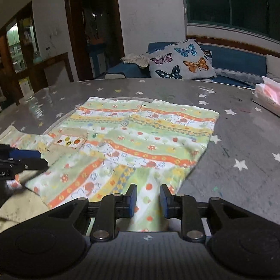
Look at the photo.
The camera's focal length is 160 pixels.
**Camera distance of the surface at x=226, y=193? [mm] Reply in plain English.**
174 mm.

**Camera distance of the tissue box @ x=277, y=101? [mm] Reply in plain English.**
289 mm.

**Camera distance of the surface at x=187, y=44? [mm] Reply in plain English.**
1373 mm.

